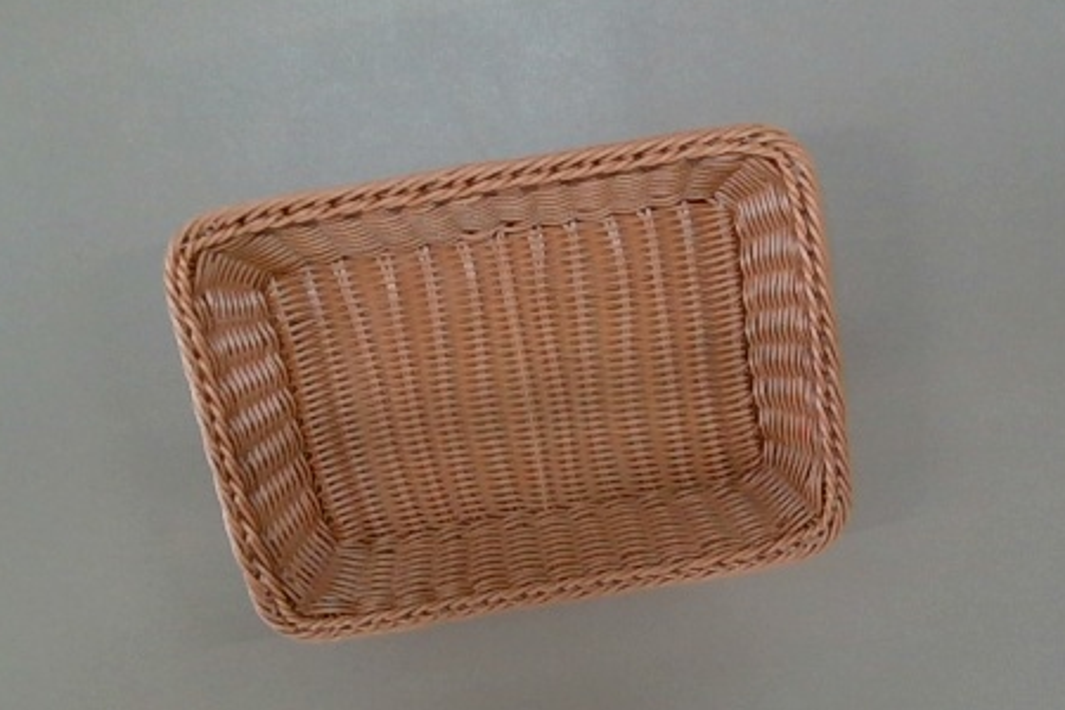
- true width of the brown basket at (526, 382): 242 mm
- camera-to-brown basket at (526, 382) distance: 549 mm
